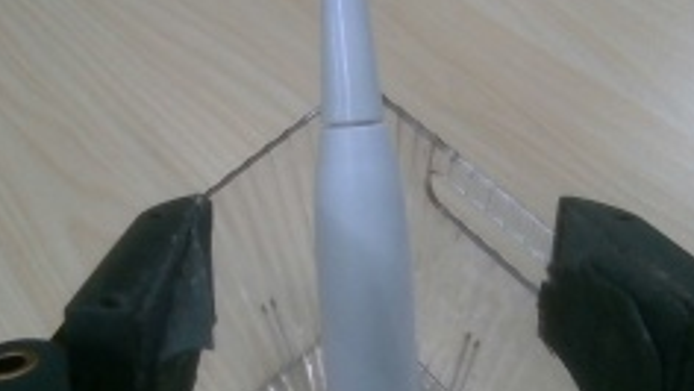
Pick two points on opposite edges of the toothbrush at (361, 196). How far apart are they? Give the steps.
Actual size ~ 1.9 cm
Opposite edges: (315, 199), (400, 194)
Apparent size = sqrt((400 - 315)**2 + (199 - 194)**2) = 85 px
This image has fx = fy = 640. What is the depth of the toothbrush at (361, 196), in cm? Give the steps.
Depth = focal length * actual size / apparent size = 640 * 1.9 / 85 = 14.3 cm
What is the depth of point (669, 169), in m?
0.282
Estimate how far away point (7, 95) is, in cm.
34.0
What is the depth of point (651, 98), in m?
0.306
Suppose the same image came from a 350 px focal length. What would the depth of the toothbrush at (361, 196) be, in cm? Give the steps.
Depth = focal length * actual size / apparent size = 350 * 1.9 / 85 = 7.8 cm
